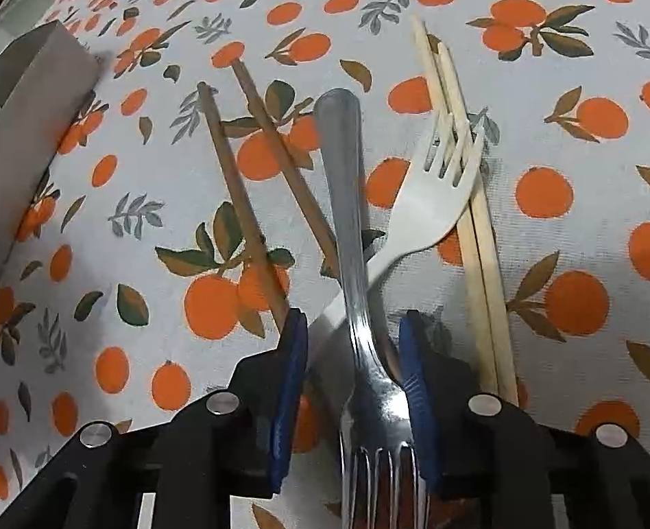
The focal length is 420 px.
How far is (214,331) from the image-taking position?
155mm

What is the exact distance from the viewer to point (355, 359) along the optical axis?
0.130 m

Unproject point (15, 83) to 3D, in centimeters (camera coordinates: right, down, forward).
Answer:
(-28.7, -15.3, 28.2)

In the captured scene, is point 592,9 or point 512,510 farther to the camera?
point 592,9

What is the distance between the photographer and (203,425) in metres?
0.071

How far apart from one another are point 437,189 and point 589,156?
0.060 m

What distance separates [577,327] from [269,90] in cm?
16.8

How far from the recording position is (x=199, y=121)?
20.0cm

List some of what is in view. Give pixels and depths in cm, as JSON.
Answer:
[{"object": "metal fork", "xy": [355, 280], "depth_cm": 13.6}, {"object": "white plastic fork", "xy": [422, 197], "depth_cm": 14.3}, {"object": "tray", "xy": [13, 143], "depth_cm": 21.0}]

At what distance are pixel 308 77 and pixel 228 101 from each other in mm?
43

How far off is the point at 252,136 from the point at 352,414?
4.93 inches

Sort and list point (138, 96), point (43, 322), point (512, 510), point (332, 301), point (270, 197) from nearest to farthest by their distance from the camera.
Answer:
point (512, 510), point (332, 301), point (270, 197), point (43, 322), point (138, 96)

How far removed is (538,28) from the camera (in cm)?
15.4

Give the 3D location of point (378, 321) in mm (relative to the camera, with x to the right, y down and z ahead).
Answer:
(17, 19, 135)

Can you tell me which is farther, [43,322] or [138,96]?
[138,96]

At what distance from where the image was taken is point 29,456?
16.5 centimetres

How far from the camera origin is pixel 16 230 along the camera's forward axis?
0.743 feet

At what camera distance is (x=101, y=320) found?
0.176m
